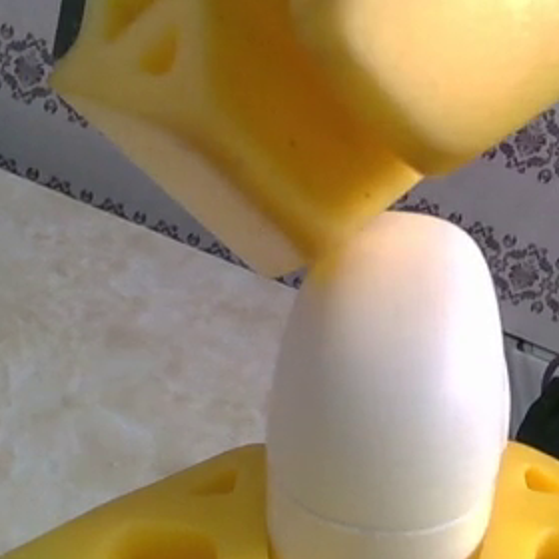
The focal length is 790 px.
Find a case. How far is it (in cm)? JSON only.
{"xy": [392, 360], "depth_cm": 6.5}
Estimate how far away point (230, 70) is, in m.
0.060
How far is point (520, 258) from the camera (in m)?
0.800
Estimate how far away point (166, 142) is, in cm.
6.5
